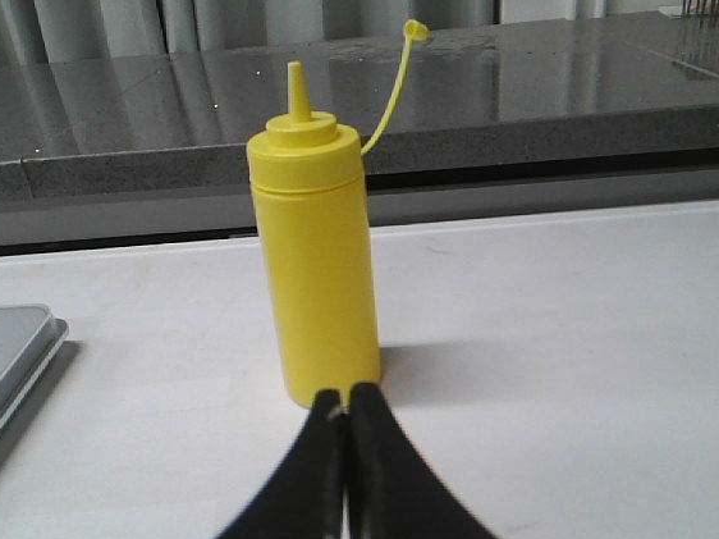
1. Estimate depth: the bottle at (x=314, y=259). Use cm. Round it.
34
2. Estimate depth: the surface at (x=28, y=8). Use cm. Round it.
110
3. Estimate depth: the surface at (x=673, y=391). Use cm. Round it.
39
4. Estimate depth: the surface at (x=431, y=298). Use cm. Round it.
51
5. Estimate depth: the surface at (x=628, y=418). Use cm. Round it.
37
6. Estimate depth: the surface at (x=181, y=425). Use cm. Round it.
39
